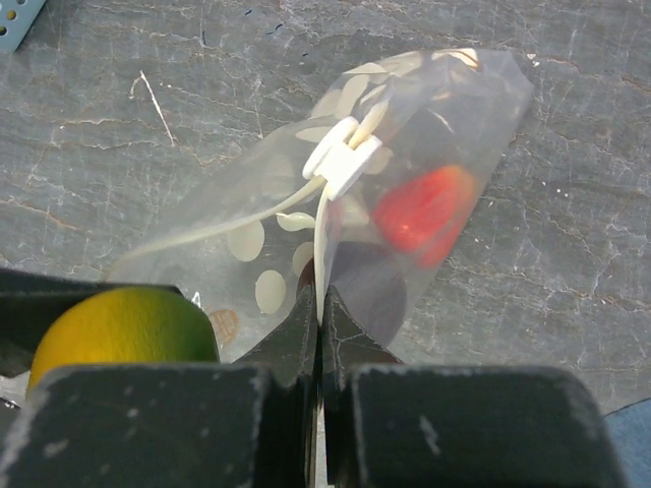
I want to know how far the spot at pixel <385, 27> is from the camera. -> 321 millimeters
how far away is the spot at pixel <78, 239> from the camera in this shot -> 353 millimeters
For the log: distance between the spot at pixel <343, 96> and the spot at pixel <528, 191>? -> 172 millimeters
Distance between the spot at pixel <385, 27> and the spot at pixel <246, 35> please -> 114 millimeters
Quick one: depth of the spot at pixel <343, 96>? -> 327 millimeters
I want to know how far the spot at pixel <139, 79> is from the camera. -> 336 millimeters
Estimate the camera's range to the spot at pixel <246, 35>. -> 327 millimeters
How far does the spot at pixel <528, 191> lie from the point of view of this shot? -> 327 millimeters
